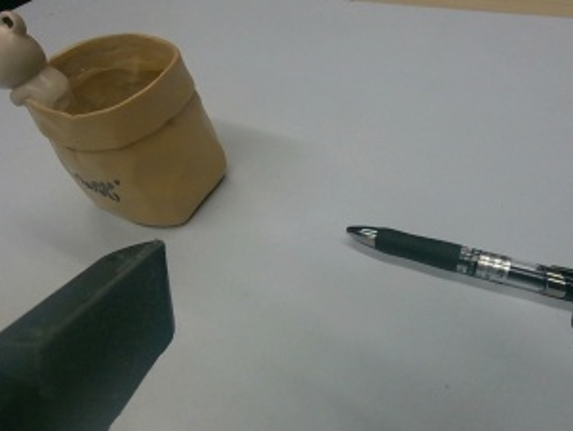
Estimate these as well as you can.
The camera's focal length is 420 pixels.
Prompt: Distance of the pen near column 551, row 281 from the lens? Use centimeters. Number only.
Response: 16.6

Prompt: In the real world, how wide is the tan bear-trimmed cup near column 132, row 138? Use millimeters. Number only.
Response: 71

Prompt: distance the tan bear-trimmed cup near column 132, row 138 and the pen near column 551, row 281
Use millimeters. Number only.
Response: 187

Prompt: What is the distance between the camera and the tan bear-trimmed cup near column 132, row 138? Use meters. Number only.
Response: 0.180

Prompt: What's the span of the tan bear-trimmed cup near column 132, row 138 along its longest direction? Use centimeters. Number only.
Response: 10.3

